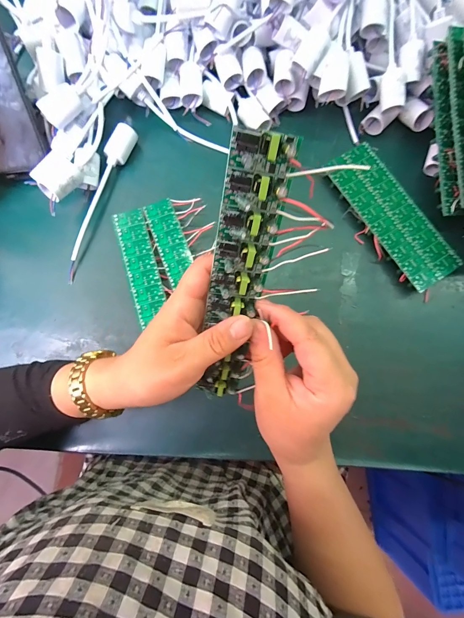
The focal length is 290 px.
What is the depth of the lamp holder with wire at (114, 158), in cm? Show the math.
Opposite edges: (136, 132), (70, 278)
Real size ≈ 20.5 cm
Apparent size = √((136 − 70)² + (278 − 132)²) = 160 px
Depth = focal length × real size ÷ apparent size = 290 × 20.5 ÷ 160 = 37.2 cm
